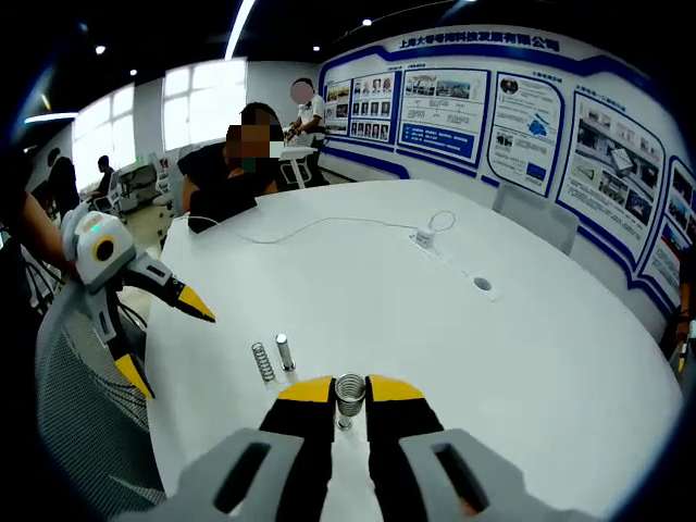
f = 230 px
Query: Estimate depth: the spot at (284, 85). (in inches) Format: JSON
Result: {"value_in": 128.4}
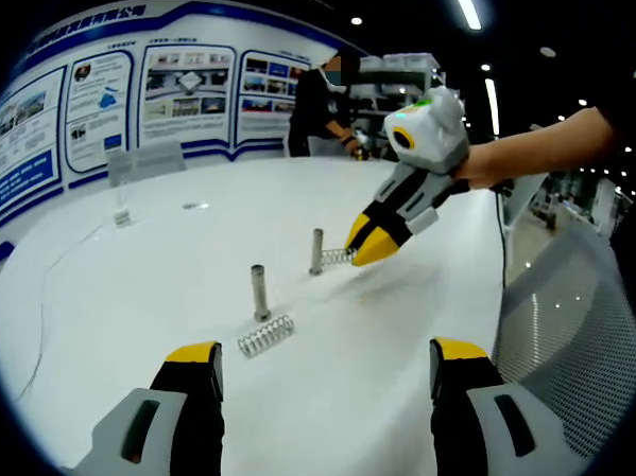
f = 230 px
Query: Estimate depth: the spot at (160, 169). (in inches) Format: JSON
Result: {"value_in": 34.1}
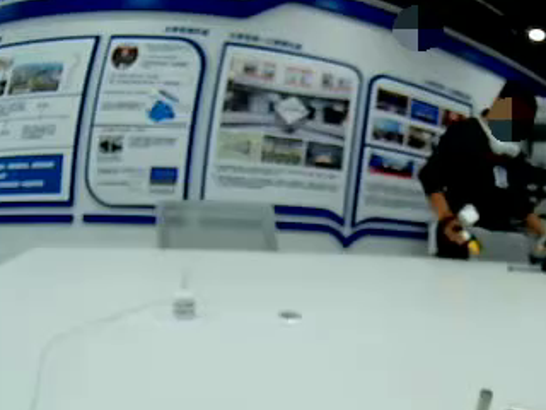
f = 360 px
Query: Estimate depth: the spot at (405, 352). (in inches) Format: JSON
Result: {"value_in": 16.9}
